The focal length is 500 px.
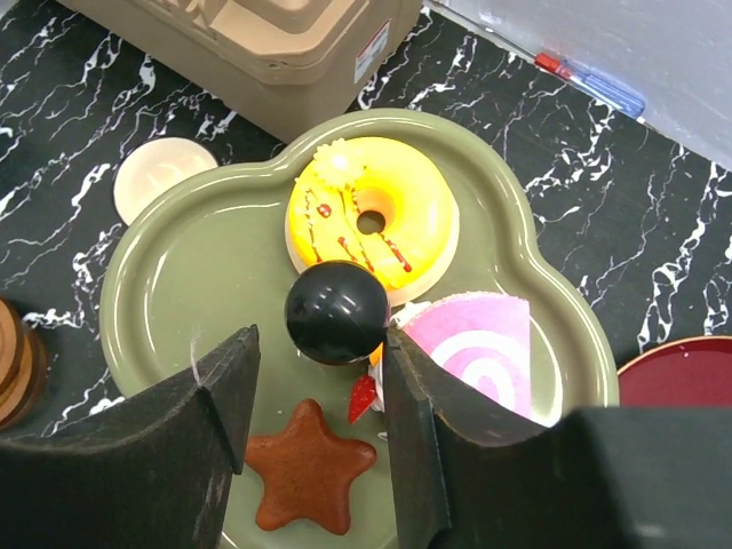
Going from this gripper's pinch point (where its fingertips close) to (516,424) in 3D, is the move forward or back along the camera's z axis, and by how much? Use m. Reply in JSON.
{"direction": "back", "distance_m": 0.076}

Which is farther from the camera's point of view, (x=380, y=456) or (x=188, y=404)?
(x=380, y=456)

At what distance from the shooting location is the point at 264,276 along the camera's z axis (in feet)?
0.669

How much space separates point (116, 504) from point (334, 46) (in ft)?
1.045

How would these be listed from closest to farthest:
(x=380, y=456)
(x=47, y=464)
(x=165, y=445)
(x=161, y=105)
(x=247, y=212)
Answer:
1. (x=47, y=464)
2. (x=165, y=445)
3. (x=380, y=456)
4. (x=247, y=212)
5. (x=161, y=105)

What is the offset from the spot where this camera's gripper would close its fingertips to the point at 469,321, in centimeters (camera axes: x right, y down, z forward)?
(4.9, -0.3, 2.0)

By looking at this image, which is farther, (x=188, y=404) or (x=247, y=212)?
(x=247, y=212)

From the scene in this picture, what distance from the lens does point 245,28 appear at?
302mm

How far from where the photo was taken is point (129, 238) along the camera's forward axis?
19.5 centimetres

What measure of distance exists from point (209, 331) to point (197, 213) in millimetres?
49

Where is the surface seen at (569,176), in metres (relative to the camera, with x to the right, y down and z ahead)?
(0.198, -0.095, 0.493)

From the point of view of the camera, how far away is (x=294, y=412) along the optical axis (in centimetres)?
18.7

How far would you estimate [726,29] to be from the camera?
42.2cm

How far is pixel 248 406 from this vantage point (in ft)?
0.406

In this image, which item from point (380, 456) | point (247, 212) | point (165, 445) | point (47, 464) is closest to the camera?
point (47, 464)

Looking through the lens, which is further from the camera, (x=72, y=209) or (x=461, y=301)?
(x=72, y=209)

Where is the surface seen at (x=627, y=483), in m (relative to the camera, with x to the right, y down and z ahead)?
(0.016, 0.013, 0.031)

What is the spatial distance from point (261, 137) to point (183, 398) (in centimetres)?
43.9

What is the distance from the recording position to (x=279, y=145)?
19.22 inches

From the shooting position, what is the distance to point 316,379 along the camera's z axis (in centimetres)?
19.8

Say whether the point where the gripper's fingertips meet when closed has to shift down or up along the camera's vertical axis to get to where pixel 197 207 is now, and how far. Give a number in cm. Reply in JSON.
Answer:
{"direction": "up", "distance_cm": 4.7}

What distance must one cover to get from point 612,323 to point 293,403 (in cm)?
36.5

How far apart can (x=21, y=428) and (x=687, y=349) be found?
23.24 inches

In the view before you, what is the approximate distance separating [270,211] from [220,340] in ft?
0.189

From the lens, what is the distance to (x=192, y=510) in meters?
0.076

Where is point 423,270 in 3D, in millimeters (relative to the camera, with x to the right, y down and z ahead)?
(20, -1, 178)

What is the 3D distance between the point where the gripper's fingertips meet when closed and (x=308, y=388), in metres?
0.056
